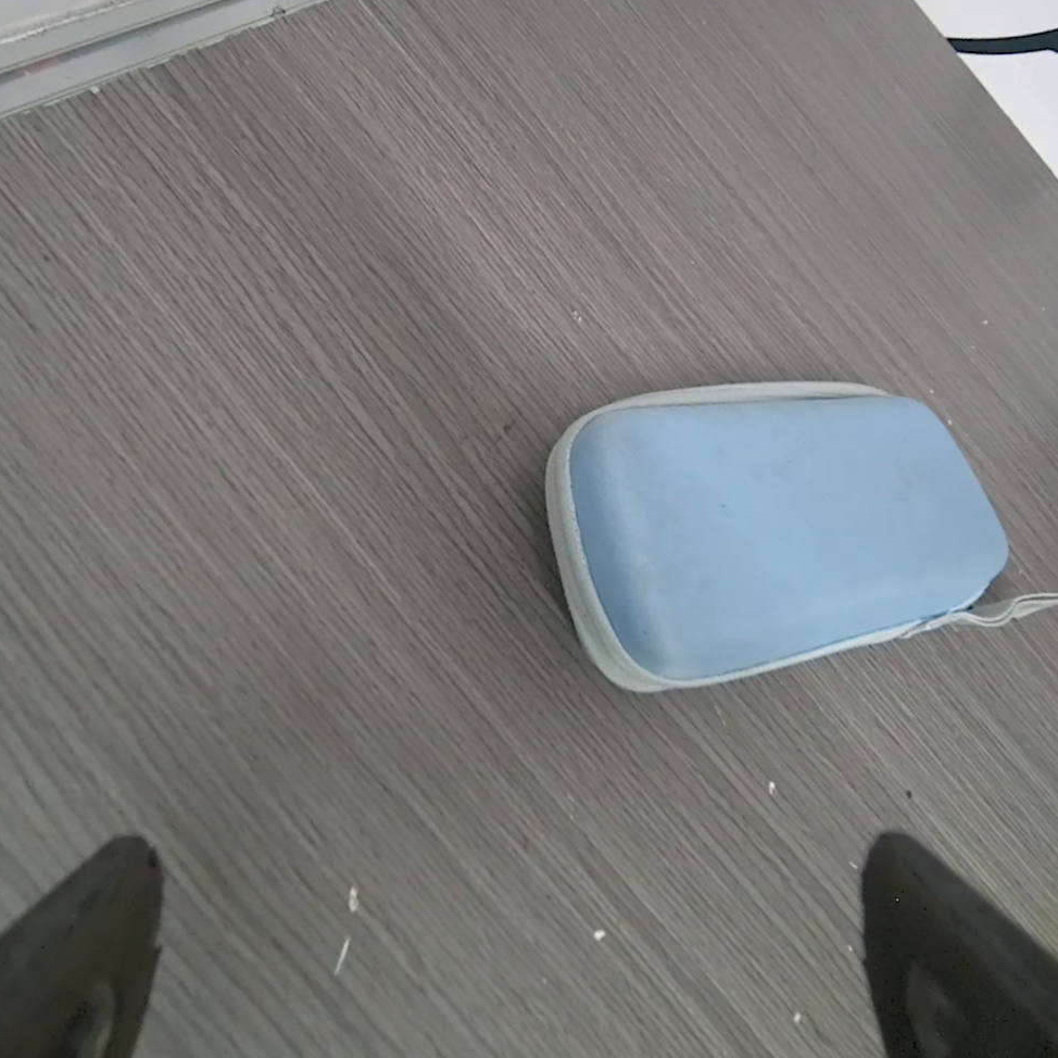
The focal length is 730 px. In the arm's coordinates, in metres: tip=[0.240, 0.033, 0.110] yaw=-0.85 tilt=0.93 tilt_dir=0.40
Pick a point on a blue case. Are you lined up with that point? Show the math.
Blue case: at (775, 540)
Spot straight below the gripper: (323, 859)
Offset right in the image: about 0.113 m
Offset up in the image: about 0.076 m
Image right, in the arm's axes = (cos(yaw), sin(yaw)) = (cos(-0.85), sin(-0.85)) = (0.660, -0.751)
Image up, in the arm's axes = (-sin(yaw), cos(yaw)) = (0.751, 0.660)
Move = offset right * image right + offset up * image up = 0.113 * (0.660, -0.751) + 0.076 * (0.751, 0.660) = (0.132, -0.035) m
Target = tip + move = (0.240, 0.033) + (0.132, -0.035) = (0.372, -0.002) m
Distance to move = sqrt(0.132^2 + (-0.035)^2) = 0.137 m
Lined up (within 0.02 m)? 0.137 >= 0.02, so no
